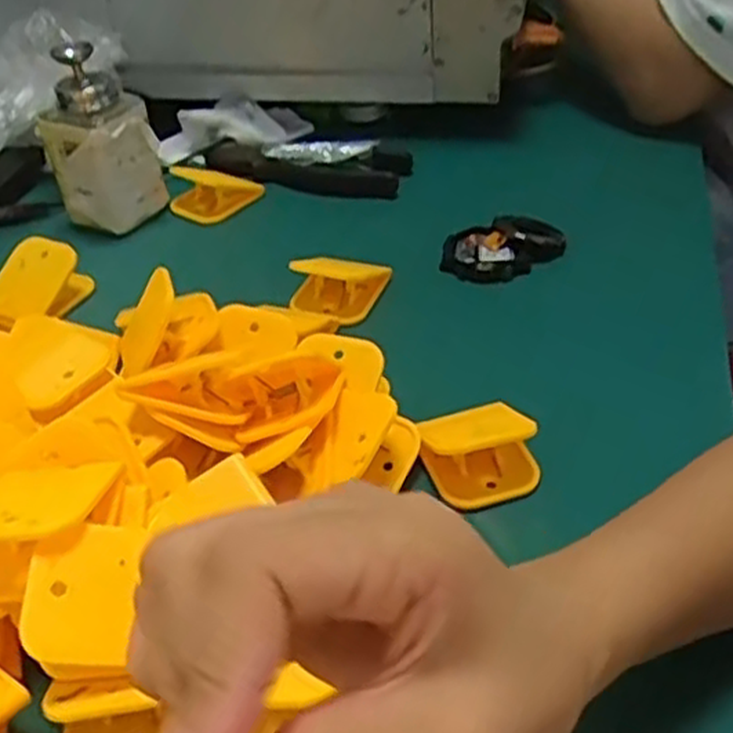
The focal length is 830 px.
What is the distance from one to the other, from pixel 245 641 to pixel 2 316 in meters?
0.395

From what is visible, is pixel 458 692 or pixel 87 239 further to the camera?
pixel 87 239

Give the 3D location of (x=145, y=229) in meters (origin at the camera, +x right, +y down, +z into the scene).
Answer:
(-0.152, -0.094, 0.577)

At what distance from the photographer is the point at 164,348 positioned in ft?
1.321

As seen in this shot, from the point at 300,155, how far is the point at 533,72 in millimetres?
199

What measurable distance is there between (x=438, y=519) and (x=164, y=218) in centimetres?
45.1

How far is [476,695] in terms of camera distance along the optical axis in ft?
0.567

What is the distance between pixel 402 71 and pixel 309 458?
0.361 m

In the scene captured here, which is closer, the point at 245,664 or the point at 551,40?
the point at 245,664

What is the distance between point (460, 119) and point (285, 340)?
0.291 metres

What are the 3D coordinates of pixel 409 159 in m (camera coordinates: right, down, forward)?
(0.031, -0.148, 0.592)

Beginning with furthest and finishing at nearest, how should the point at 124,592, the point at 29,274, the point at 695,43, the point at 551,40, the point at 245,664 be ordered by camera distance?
1. the point at 551,40
2. the point at 695,43
3. the point at 29,274
4. the point at 124,592
5. the point at 245,664

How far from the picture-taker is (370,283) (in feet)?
1.575

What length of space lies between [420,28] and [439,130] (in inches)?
3.41

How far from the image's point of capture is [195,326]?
1.377 feet

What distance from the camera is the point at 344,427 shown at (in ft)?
1.194

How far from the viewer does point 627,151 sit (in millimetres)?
622

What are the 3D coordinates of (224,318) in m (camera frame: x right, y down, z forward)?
(-0.071, -0.024, 0.420)

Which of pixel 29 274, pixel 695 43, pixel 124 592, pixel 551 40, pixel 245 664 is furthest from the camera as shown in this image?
pixel 551 40

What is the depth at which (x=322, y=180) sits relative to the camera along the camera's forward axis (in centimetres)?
59.5

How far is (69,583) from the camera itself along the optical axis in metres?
0.279

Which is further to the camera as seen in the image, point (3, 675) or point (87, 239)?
point (87, 239)

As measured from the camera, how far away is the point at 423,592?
0.168 metres
